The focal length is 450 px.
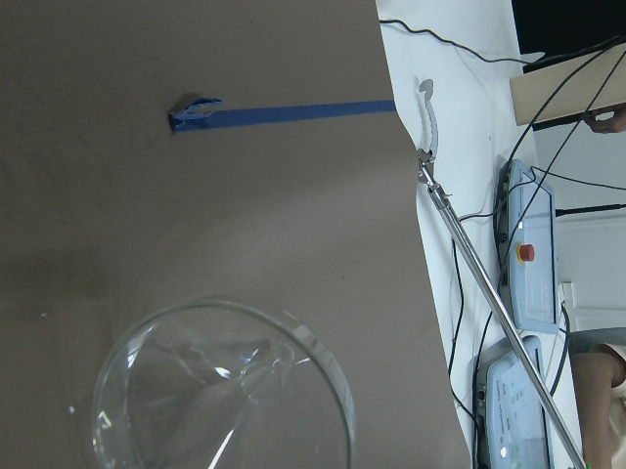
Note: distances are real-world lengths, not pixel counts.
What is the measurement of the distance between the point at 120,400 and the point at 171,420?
0.096ft

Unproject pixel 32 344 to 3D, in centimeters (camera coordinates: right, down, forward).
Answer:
(-11.7, 4.5, 18.9)

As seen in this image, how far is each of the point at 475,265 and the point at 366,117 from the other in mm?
356

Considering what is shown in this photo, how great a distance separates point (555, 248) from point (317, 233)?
2.496 ft

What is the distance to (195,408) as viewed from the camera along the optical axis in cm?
23.6

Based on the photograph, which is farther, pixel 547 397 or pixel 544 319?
pixel 544 319

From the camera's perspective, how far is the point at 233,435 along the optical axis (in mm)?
250

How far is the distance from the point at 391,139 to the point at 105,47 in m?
0.239

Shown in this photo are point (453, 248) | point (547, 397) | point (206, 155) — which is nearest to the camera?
point (206, 155)

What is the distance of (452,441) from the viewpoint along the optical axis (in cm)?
42.2

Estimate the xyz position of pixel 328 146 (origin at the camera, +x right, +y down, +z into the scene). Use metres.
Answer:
(0.011, -0.066, 0.332)

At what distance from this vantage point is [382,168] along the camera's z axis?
37.7 cm

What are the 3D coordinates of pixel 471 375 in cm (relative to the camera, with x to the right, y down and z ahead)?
(23.7, 20.8, 67.9)

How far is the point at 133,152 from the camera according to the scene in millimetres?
227

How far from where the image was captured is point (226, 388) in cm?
24.9

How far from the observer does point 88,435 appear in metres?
0.201

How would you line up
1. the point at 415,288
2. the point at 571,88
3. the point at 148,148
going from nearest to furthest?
the point at 148,148, the point at 415,288, the point at 571,88

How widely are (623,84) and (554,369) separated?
55.6cm

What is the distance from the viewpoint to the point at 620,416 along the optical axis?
42.61 inches

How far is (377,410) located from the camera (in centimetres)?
34.8

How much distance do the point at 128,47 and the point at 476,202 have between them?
0.620 m

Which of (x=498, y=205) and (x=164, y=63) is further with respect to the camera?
(x=498, y=205)

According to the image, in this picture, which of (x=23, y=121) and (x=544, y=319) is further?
(x=544, y=319)
